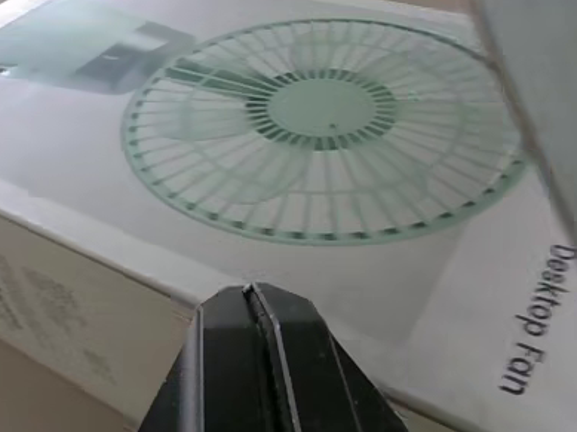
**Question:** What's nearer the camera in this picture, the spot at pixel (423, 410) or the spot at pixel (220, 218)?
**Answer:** The spot at pixel (423, 410).

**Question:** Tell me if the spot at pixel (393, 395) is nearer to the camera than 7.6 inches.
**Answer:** Yep.

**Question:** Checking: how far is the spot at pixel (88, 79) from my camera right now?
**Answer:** 7.2 inches.

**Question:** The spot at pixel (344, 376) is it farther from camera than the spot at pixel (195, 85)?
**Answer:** Nope.

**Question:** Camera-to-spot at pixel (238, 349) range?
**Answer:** 2.9 inches.

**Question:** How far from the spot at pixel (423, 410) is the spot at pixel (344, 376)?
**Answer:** 1.1 inches.

